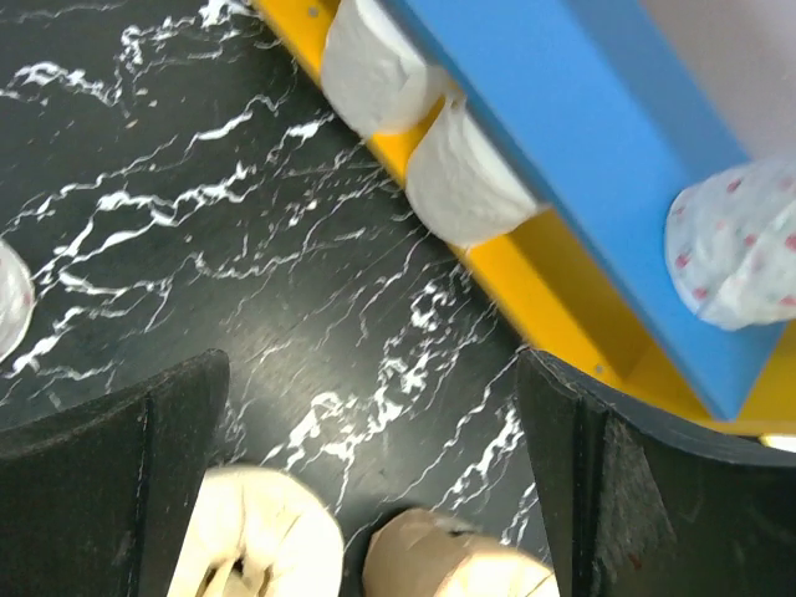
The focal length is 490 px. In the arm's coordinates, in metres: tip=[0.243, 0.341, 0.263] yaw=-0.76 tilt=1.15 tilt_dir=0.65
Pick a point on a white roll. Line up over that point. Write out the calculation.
White roll: pixel (379, 83)
Going straight down, the gripper lands at: (274, 399)
Error right in the picture ≈ 0.054 m
Error up in the picture ≈ 0.229 m
Picture right, in the arm's axes = (cos(yaw), sin(yaw)) = (cos(-0.76), sin(-0.76)) = (0.725, -0.689)
Picture up, in the arm's axes = (-sin(yaw), cos(yaw)) = (0.689, 0.725)
Move = error right · picture right + error up · picture up = 0.054 · (0.725, -0.689) + 0.229 · (0.689, 0.725) = (0.197, 0.129) m
Target = tip + move = (0.243, 0.341) + (0.197, 0.129) = (0.440, 0.470) m
Length of the move = √(0.197² + 0.129²) = 0.235 m
Already lined up (within 0.02 m)? 0.235 ≥ 0.02, so no
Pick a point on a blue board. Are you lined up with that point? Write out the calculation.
Blue board: pixel (576, 86)
Going straight down, the gripper lands at: (274, 399)
Error right in the picture ≈ 0.182 m
Error up in the picture ≈ 0.214 m
Picture right, in the arm's axes = (cos(yaw), sin(yaw)) = (cos(-0.76), sin(-0.76)) = (0.725, -0.689)
Picture up, in the arm's axes = (-sin(yaw), cos(yaw)) = (0.689, 0.725)
Move = error right · picture right + error up · picture up = 0.182 · (0.725, -0.689) + 0.214 · (0.689, 0.725) = (0.279, 0.030) m
Target = tip + move = (0.243, 0.341) + (0.279, 0.030) = (0.522, 0.371) m
Length of the move = √(0.279² + 0.030²) = 0.281 m
Lined up (within 0.02 m)? 0.281 ≥ 0.02, so no
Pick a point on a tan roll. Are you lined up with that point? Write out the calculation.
Tan roll: pixel (421, 556)
Going straight down, the gripper lands at: (274, 399)
Error right in the picture ≈ 0.086 m
Error up in the picture ≈ -0.101 m
Picture right, in the arm's axes = (cos(yaw), sin(yaw)) = (cos(-0.76), sin(-0.76)) = (0.725, -0.689)
Picture up, in the arm's axes = (-sin(yaw), cos(yaw)) = (0.689, 0.725)
Move = error right · picture right + error up · picture up = 0.086 · (0.725, -0.689) + (-0.101) · (0.689, 0.725) = (-0.007, -0.132) m
Target = tip + move = (0.243, 0.341) + (-0.007, -0.132) = (0.236, 0.209) m
Length of the move = √((-0.007)² + (-0.132)²) = 0.132 m
Lined up (within 0.02 m)? 0.132 ≥ 0.02, so no
